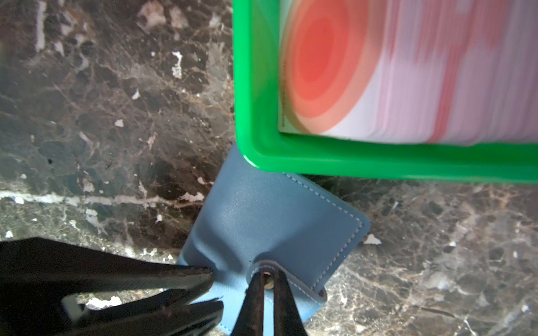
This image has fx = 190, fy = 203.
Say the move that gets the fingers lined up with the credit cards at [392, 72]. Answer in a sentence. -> Move 31 mm to the right and 88 mm up to align with the credit cards at [392, 72].
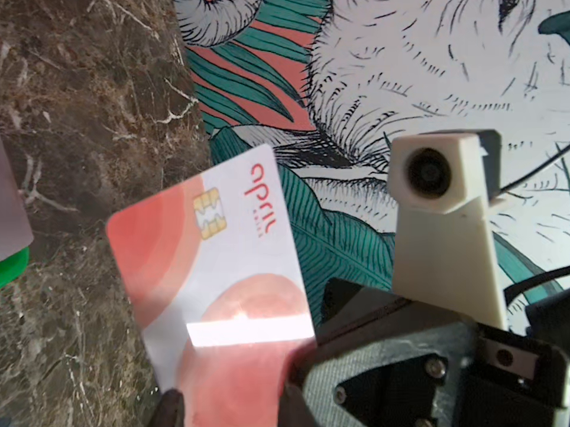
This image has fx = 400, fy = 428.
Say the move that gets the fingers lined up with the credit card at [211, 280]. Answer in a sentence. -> Move 4 mm to the left and 24 mm up to align with the credit card at [211, 280].
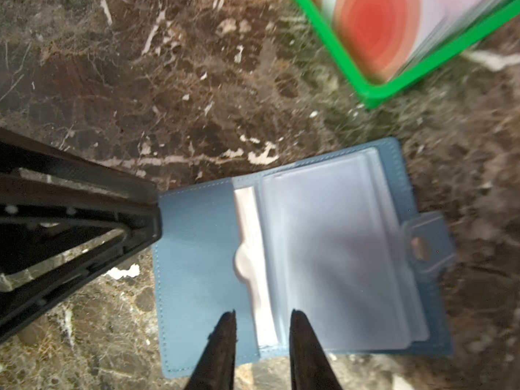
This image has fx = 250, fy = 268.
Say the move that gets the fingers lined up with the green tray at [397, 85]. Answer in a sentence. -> Move 60 mm to the right and 75 mm up to align with the green tray at [397, 85].
